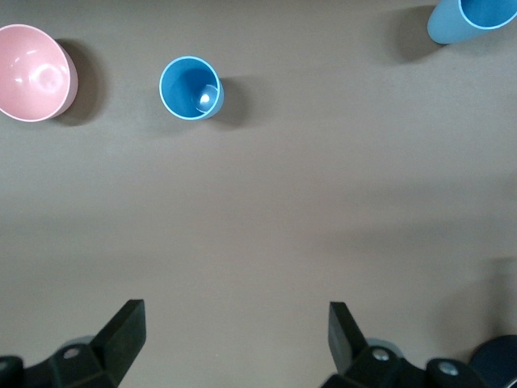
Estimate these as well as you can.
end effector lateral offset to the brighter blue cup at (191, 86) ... 92 mm left
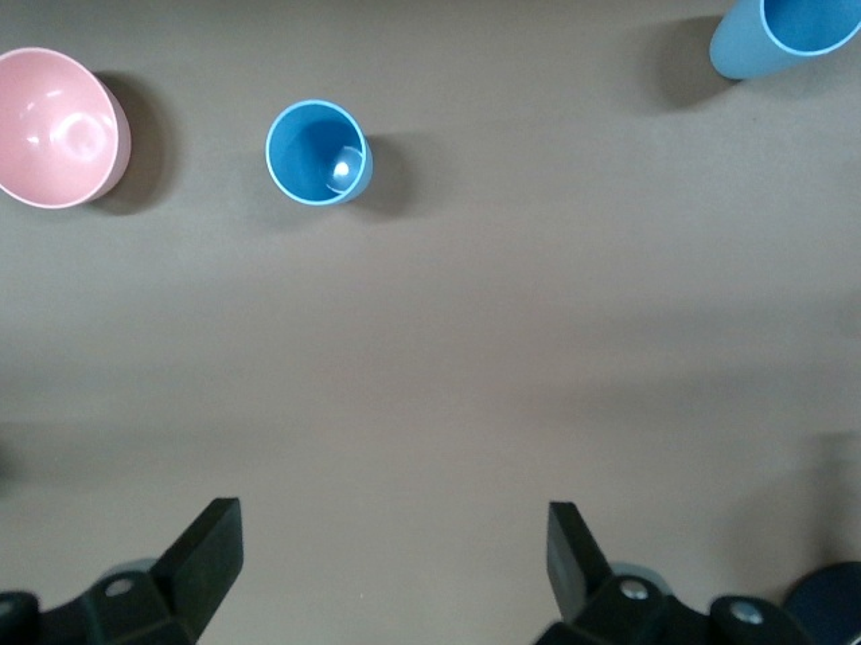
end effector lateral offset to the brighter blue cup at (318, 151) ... 93 mm left
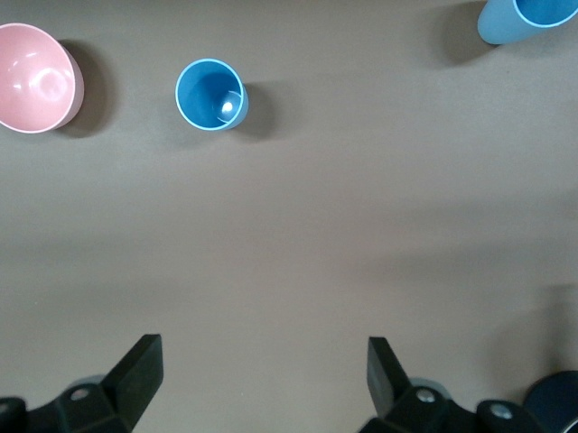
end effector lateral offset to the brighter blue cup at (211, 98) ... 96 mm left
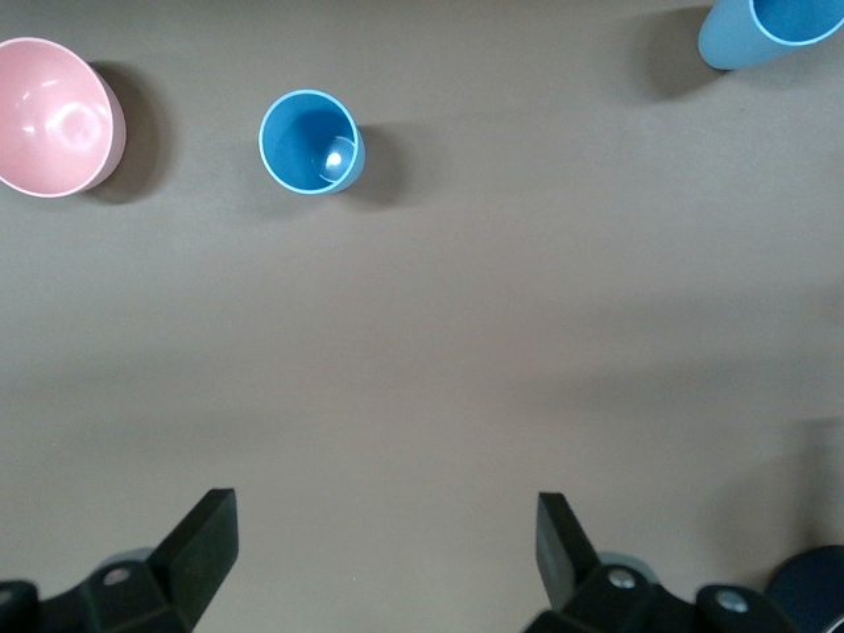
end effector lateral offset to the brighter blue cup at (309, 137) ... 93 mm left
